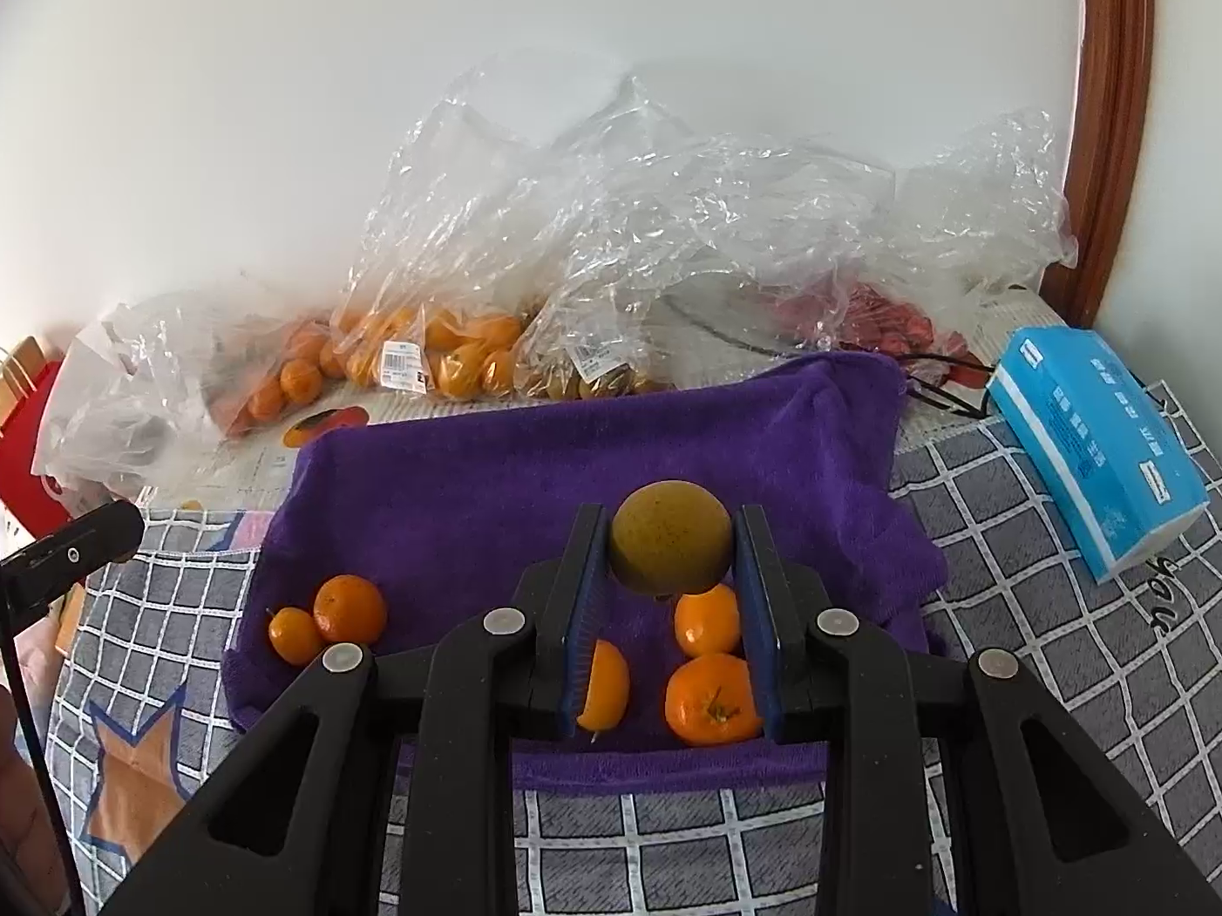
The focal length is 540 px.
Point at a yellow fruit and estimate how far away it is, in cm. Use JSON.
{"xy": [672, 536], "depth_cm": 10.6}
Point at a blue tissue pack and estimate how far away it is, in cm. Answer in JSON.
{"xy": [1123, 481], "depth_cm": 19.8}
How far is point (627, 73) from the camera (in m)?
0.355
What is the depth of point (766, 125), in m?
0.388
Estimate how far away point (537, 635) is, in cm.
7.5
